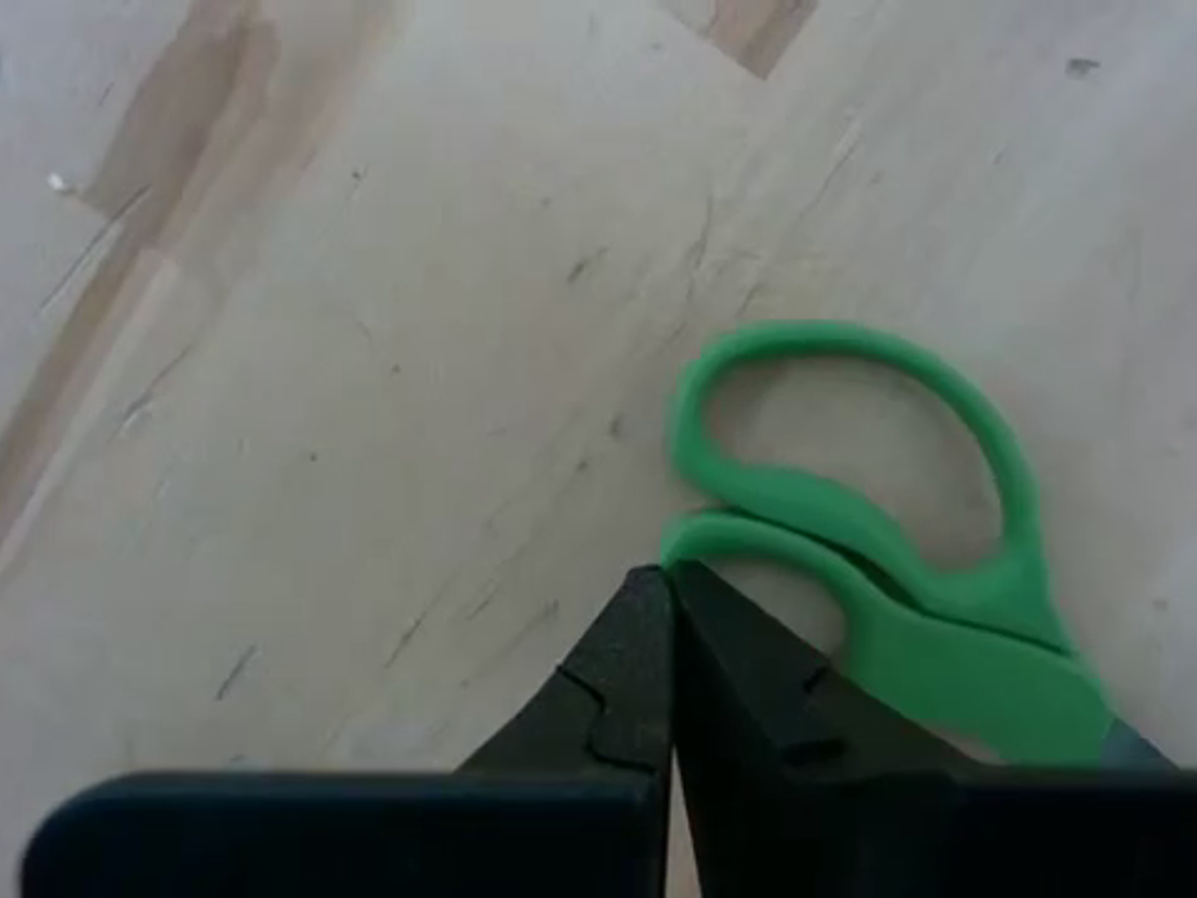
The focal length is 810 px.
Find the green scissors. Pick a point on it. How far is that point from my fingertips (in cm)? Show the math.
Where the fingertips would meet: at (663, 598), depth ≈ 11.0 cm
Green scissors: at (961, 657), depth ≈ 11.0 cm
Ahead = object depth - fingertip depth = 11.0 - 11.0 = 0.0 cm
Right of the fingertips ≈ 4.1 cm
Down from the fingertips ≈ 0.8 cm
Total distance = √(ahead² + right² + down²) = √(0.0² + 4.1² + 0.8²) = 4.2 cm
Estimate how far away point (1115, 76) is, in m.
0.106
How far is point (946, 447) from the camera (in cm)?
11.2
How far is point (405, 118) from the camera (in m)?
0.104
